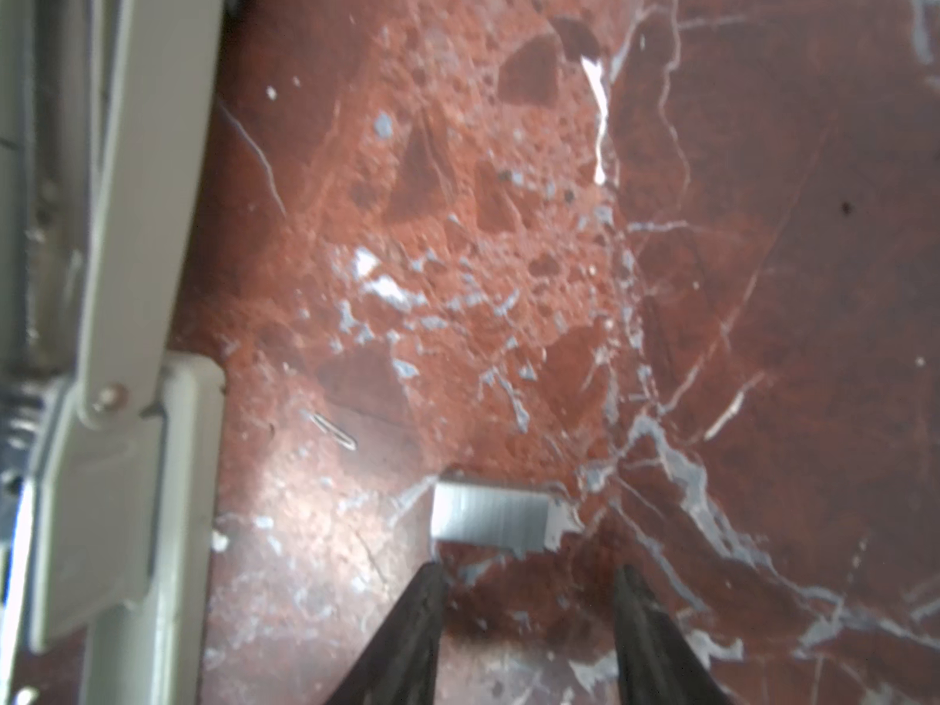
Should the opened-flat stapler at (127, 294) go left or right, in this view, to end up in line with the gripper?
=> right
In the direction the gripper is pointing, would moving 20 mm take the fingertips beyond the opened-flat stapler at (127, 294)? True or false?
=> true
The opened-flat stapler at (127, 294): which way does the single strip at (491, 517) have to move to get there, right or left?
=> left
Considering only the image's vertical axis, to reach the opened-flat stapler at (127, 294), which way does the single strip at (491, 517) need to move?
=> up
